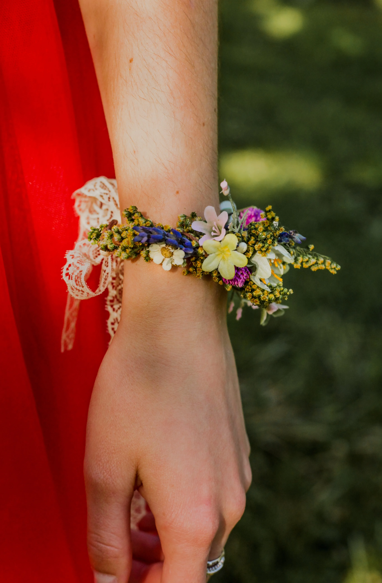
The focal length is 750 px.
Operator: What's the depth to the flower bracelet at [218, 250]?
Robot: About 371 millimetres from the camera.
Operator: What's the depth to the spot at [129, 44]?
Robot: About 367 millimetres from the camera.
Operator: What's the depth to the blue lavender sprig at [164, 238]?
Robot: About 355 millimetres from the camera.
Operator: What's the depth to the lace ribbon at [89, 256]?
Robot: About 393 millimetres from the camera.
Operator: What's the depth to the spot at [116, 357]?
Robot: About 366 millimetres from the camera.
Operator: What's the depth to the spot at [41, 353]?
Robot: About 398 millimetres from the camera.
